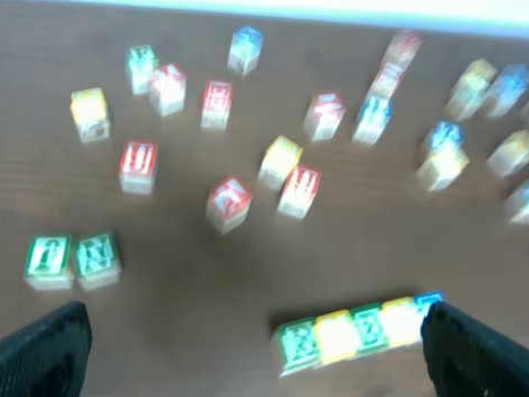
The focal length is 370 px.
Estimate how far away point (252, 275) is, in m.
0.344
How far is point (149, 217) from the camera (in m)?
0.357
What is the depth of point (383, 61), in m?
0.558
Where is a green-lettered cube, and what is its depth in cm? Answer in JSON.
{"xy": [96, 253], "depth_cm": 30.0}
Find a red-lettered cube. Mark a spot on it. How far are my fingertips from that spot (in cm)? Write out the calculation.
Where the fingertips would meet: pixel (249, 324), depth ≈ 9.5 cm
Red-lettered cube: pixel (139, 169), depth ≈ 34.9 cm
Forward = object depth − fingertip depth = 34.9 − 9.5 = 25.4 cm
Right of the fingertips ≈ -10.7 cm
Down from the fingertips ≈ -5.7 cm
Distance = √(forward² + right² + down²) = √(25.4² + (-10.7)² + (-5.7)²) = 28.1 cm
